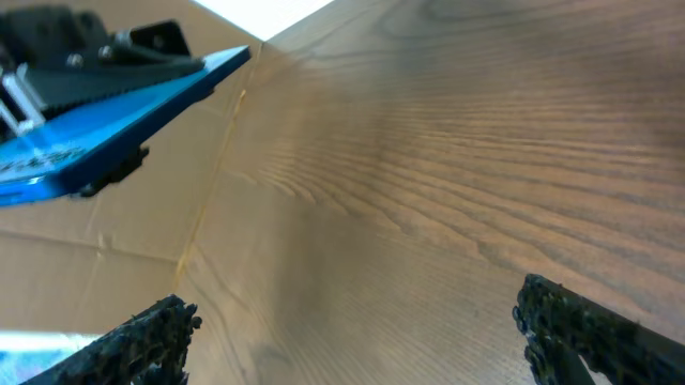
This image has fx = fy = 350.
**How far does the camera sit from the surface at <349, 285>? Give it in cm. Write numbers in words.**
thirty-five centimetres

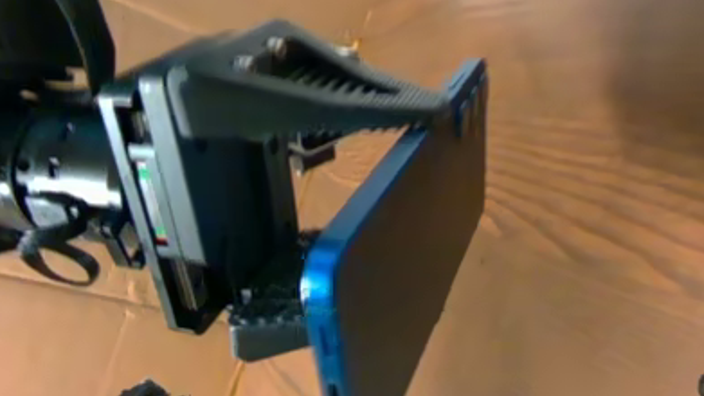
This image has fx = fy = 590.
**How far does the camera sit from the surface at <344, 368>? Give it in cm. Write numbers in words.**
fourteen centimetres

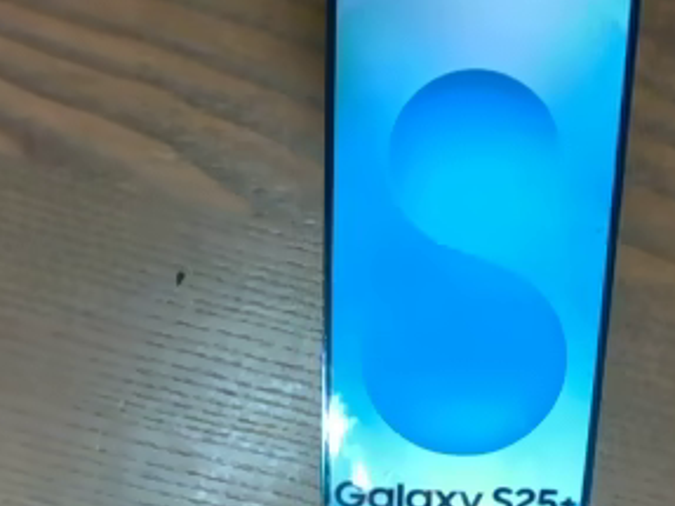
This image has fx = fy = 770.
**How far does the camera sit from the surface at <520, 309>? Give it in cm. Write numbers in words.**
twenty centimetres

